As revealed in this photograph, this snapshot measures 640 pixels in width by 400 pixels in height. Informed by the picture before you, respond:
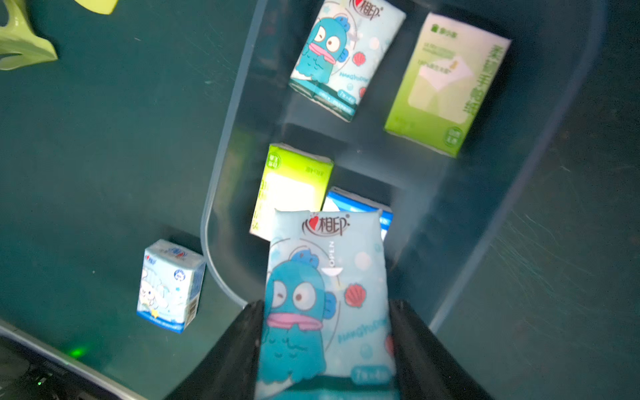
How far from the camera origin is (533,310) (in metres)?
0.193

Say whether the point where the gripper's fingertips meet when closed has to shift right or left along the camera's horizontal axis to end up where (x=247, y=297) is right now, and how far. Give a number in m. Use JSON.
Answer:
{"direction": "left", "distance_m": 0.050}

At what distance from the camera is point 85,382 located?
282 millimetres

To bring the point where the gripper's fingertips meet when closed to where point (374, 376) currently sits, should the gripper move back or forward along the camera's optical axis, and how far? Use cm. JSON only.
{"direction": "back", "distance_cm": 1.7}

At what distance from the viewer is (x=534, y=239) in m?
0.183

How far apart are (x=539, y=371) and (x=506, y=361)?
28 mm

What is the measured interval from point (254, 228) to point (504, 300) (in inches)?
8.74

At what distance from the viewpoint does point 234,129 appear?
0.138 metres

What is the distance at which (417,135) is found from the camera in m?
0.156

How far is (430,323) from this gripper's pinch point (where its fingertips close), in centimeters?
8.8

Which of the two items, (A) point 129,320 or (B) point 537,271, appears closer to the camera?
(B) point 537,271

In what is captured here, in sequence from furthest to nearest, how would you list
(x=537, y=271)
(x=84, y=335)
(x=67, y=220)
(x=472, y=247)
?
(x=84, y=335)
(x=67, y=220)
(x=537, y=271)
(x=472, y=247)

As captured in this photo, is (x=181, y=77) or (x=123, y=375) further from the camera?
(x=123, y=375)

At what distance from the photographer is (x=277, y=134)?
186 mm

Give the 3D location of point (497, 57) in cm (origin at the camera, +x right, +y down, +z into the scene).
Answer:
(11.4, -7.9, 14.3)

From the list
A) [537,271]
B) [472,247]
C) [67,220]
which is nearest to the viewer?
[472,247]

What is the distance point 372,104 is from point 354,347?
158 mm

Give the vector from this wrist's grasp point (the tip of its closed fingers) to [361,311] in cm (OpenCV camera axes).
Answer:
(1.6, -0.7, -0.8)

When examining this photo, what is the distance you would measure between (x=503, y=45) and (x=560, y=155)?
0.095 meters

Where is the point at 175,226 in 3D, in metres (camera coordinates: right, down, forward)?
(-0.147, 0.034, 0.230)

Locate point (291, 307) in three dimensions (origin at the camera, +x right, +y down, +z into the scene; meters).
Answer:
(-0.011, 0.042, 0.086)

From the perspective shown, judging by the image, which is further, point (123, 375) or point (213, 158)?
point (123, 375)

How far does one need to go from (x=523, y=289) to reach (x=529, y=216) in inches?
2.36

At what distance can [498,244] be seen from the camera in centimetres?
18.8

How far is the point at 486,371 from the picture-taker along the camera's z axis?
208 millimetres

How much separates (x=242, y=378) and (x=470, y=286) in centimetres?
20.3

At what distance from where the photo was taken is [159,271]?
0.685 ft
